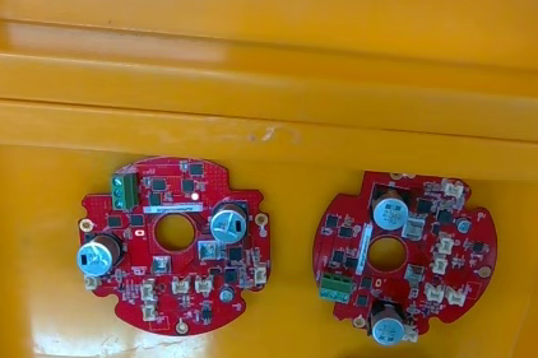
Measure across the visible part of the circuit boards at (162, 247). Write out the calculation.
Real span: about 8.7 cm
Opposite edges: (80, 247), (268, 247)
Span in pixels = 268 - 80 = 188 px
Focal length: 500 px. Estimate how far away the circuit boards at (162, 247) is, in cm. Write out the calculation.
Distance from the camera = focal length * real span / span in pixels = 500 * 8.7 / 188 = 23.1 cm
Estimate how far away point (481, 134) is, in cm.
17.3
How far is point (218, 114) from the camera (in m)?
0.166
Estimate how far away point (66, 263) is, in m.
0.255
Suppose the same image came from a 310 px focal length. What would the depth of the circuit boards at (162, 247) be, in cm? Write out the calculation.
Distance from the camera = focal length * real span / span in pixels = 310 * 8.7 / 188 = 14.3 cm
